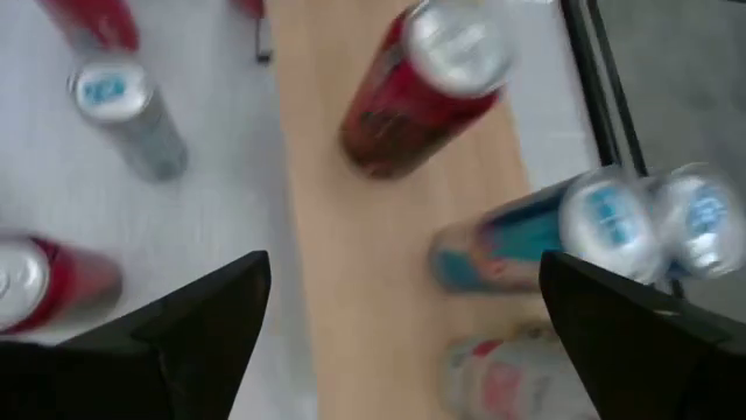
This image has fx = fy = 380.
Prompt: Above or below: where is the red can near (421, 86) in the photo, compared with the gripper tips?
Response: above

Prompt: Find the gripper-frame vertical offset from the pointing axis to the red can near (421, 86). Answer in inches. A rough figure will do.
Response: 2in up

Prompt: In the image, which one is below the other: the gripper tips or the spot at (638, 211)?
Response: the gripper tips

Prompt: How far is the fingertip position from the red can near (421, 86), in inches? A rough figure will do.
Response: approximately 4in

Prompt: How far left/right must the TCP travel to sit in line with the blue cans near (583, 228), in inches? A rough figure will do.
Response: 3in to the right

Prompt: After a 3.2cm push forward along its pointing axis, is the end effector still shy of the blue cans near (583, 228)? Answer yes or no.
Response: yes

